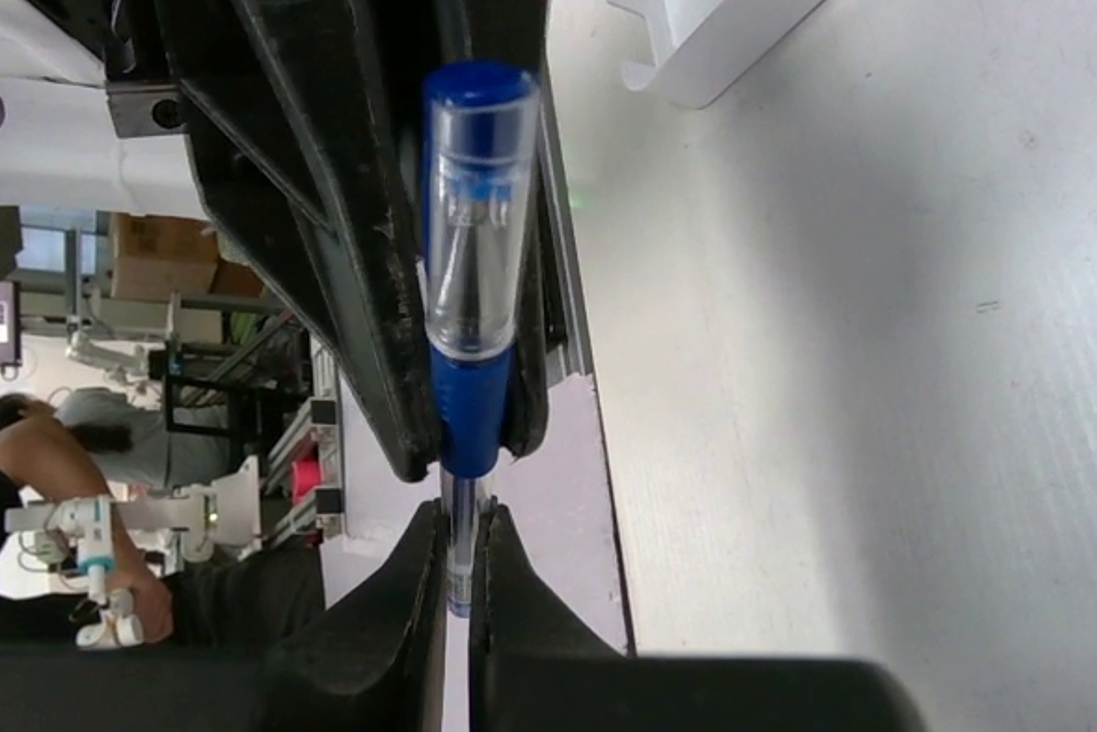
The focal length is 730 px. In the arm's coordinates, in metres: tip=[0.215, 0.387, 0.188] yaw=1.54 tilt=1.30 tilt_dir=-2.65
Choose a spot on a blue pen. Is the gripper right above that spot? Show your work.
Blue pen: at (483, 103)
Spot straight below the gripper: (952, 515)
Error right in the image: about 0.077 m (measured parallel to the ground, though from here the point appears left of the landing spot)
Error up in the image: about 0.039 m
Image right, in the arm's axes = (cos(yaw), sin(yaw)) = (cos(1.54), sin(1.54)) = (0.031, 1.000)
Image up, in the arm's axes = (-sin(yaw), cos(yaw)) = (-1.000, 0.031)
Move = error right * image right + error up * image up = 0.077 * (0.031, 1.000) + 0.039 * (-1.000, 0.031) = (-0.037, 0.078) m
New position = tip + move = (0.215, 0.387) + (-0.037, 0.078) = (0.178, 0.465) m
Distance to move = sqrt((-0.037)^2 + 0.078^2) = 0.086 m
Lined up (within 0.02 m)? 0.086 >= 0.02, so no
